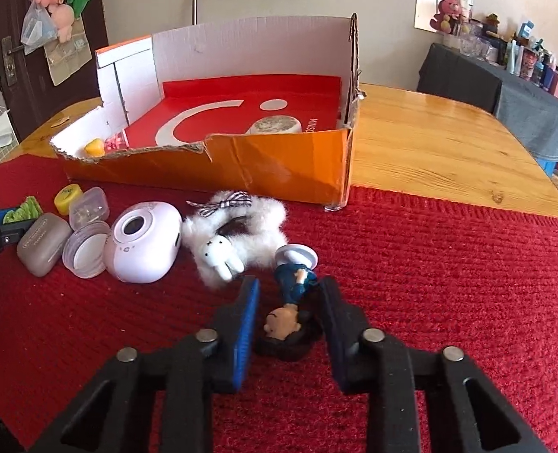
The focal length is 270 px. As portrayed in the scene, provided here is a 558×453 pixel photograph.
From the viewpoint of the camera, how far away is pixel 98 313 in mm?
119

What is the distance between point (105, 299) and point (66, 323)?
0.108ft

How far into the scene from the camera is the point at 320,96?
11.57 inches

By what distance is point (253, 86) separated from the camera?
31.3 cm

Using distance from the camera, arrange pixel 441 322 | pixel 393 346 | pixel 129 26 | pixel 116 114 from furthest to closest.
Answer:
pixel 129 26
pixel 116 114
pixel 441 322
pixel 393 346

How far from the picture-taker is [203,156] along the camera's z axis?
0.461 feet

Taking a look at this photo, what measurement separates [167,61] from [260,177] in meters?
0.30

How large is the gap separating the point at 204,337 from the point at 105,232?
12.3 centimetres

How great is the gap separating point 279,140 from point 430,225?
10.7 centimetres

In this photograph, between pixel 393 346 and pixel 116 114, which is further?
pixel 116 114

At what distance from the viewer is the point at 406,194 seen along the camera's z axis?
0.17 meters

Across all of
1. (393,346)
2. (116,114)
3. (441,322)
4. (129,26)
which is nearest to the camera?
(393,346)

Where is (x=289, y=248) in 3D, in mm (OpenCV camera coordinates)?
(5, 10, 125)

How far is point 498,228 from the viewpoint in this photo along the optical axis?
0.14 meters

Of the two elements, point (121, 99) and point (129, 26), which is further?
point (129, 26)

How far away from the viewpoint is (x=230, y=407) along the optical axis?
3.51 inches

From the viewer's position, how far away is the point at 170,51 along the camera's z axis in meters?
0.29

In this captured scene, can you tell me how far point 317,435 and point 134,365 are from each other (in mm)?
72

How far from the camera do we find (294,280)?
114 mm

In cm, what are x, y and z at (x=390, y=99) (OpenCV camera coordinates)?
(15.7, -18.0, 32.4)

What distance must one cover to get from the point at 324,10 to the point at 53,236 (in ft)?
4.16

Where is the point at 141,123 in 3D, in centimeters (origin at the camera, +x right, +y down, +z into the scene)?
(-17.4, -13.0, 29.0)

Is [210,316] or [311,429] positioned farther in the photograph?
[210,316]
